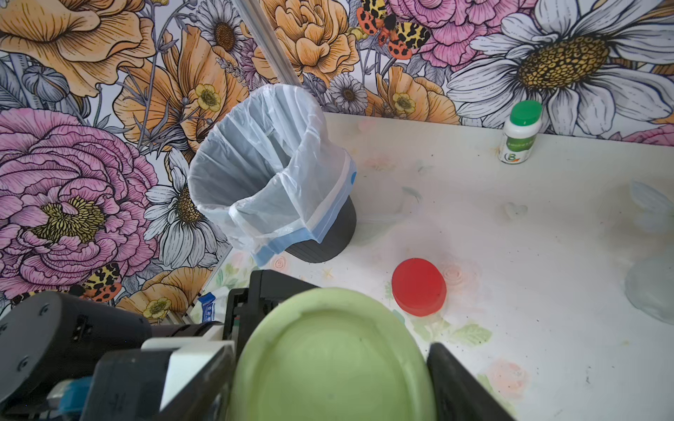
Which has the lower depth value, the green cap at (527, 110) or the red lid at (420, 288)? Answer in JSON.
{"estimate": "red lid"}
Hey, how wide's the red lid at (420, 288) (centimeters)? Answer in JSON.
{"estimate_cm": 6.7}
